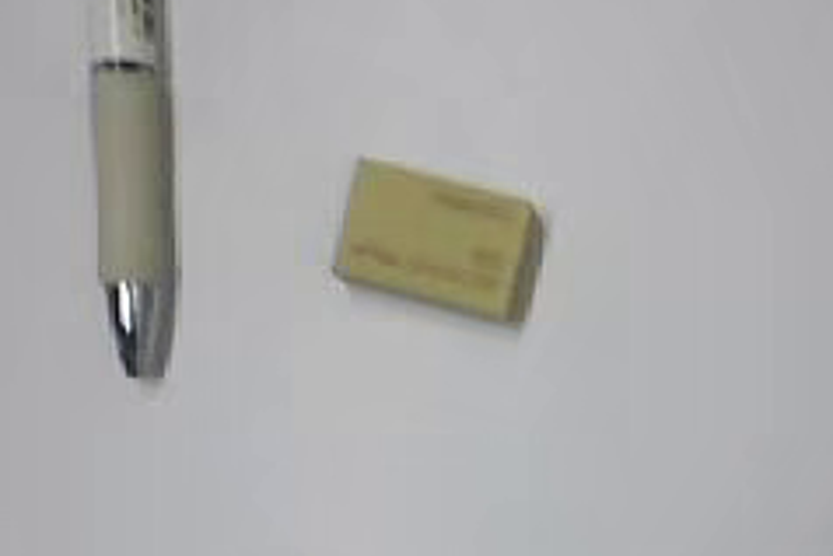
> The yellow eraser at 425,236 — how long is it? A rough figure will do.
33 mm
> Please report the distance between the lens and the yellow eraser at 425,236. A rough figure will do.
297 mm
> Compute the depth of the pen at 127,113 in camera coordinates. A rough figure will do.
301 mm
> To grasp the yellow eraser at 425,236, what opening width is needed? A rough figure will do.
21 mm
